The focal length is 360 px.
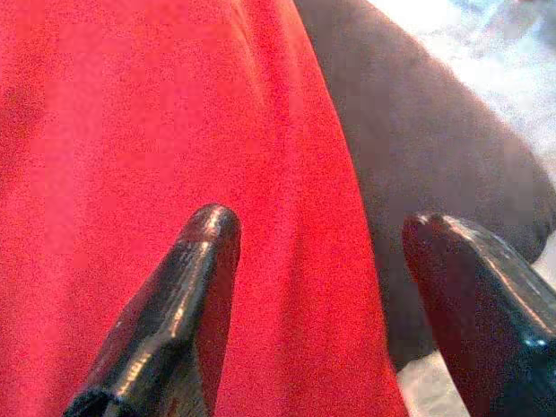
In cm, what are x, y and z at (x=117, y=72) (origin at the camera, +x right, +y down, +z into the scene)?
(-7.2, -6.1, 15.8)

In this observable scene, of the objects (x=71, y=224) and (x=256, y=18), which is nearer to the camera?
(x=71, y=224)

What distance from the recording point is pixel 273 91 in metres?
0.178

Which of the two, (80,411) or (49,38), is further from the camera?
(49,38)

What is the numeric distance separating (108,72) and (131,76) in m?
0.010

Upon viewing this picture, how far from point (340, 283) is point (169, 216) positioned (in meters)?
0.076

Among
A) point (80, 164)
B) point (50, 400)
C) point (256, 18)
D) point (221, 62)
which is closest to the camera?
point (50, 400)

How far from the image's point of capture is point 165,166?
149 millimetres

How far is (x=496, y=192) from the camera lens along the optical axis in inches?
8.35

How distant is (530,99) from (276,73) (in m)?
1.129

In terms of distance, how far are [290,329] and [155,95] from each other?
0.115 metres

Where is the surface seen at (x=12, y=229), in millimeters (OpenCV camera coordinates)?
(-101, 8, 135)

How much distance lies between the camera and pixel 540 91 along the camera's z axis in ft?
3.391

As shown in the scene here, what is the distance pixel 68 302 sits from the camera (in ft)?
0.421

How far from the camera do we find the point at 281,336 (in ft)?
0.437

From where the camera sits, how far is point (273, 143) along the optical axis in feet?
0.544

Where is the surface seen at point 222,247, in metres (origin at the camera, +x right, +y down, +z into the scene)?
(-0.012, 0.009, 0.079)

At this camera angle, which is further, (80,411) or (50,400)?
(50,400)

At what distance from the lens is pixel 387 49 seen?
0.840ft

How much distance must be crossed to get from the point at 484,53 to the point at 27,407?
4.411 ft

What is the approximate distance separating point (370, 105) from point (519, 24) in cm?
134.4

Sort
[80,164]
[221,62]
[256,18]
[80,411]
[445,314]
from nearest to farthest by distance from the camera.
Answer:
[80,411] → [445,314] → [80,164] → [221,62] → [256,18]

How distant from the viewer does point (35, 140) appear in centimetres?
14.6
